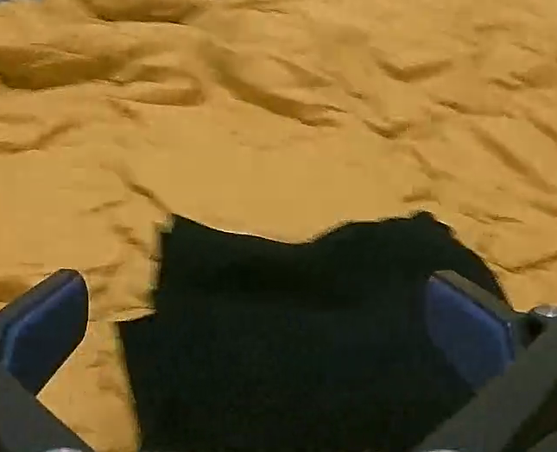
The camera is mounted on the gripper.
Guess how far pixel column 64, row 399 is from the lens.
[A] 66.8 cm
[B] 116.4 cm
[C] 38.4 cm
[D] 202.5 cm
C
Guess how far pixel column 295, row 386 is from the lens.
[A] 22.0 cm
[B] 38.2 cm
B
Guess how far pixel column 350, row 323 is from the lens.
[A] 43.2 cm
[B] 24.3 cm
A
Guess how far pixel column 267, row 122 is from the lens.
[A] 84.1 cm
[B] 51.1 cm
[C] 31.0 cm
A
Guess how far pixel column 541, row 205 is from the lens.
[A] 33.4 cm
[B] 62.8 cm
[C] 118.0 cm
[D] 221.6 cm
B
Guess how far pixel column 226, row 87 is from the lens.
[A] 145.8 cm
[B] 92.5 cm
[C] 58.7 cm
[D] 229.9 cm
B
